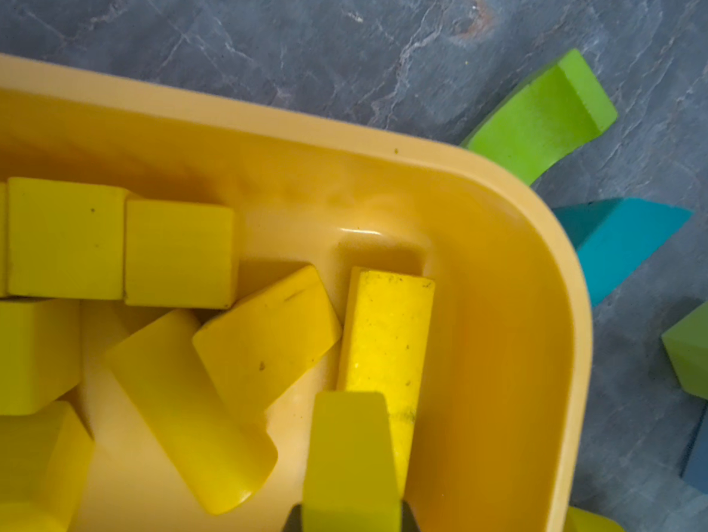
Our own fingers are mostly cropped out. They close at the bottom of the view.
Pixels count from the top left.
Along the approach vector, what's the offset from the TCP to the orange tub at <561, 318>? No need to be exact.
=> 3 cm
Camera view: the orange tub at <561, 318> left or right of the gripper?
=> right
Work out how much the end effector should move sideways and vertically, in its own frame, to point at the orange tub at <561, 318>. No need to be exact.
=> right by 6 cm / up by 4 cm
